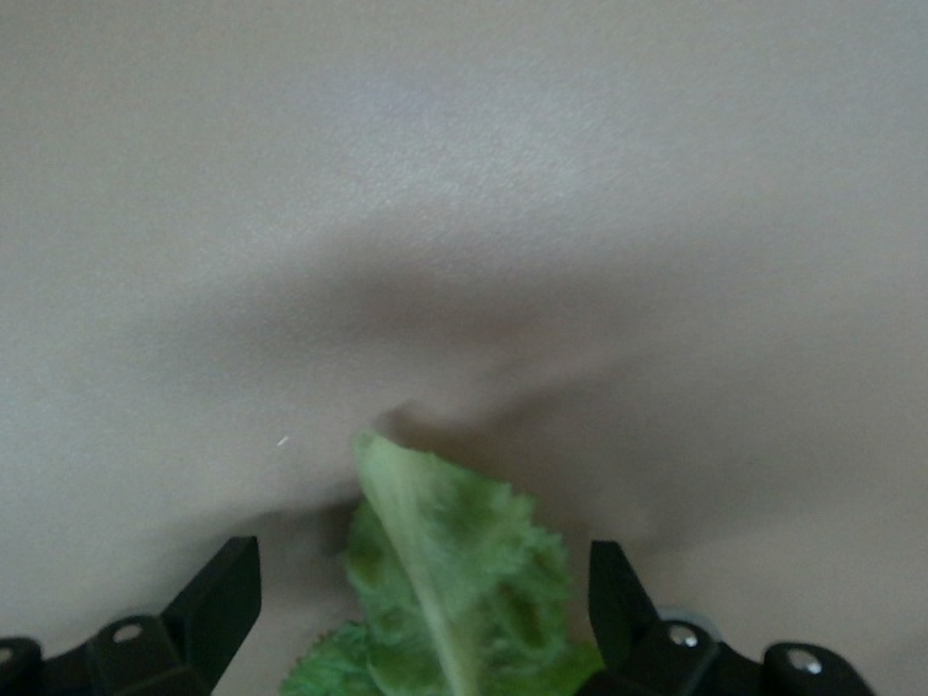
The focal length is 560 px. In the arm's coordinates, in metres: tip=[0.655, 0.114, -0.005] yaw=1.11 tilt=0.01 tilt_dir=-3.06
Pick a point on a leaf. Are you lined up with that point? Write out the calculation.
Leaf: at (450, 582)
Spot straight below the gripper: (430, 554)
Offset right in the image ≈ 0.006 m
Offset up in the image ≈ 0.001 m
Image right, in the arm's axes = (cos(yaw), sin(yaw)) = (cos(1.11), sin(1.11)) = (0.445, 0.896)
Image up, in the arm's axes = (-sin(yaw), cos(yaw)) = (-0.896, 0.445)
Move = offset right × image right + offset up × image up = 0.006 × (0.445, 0.896) + 0.001 × (-0.896, 0.445) = (0.002, 0.006) m
Goal = tip + move = (0.655, 0.114) + (0.002, 0.006) = (0.657, 0.120) m
Distance to move = √(0.002² + 0.006²) = 0.006 m
Lined up (within 0.02 m)? 0.006 < 0.02, so yes
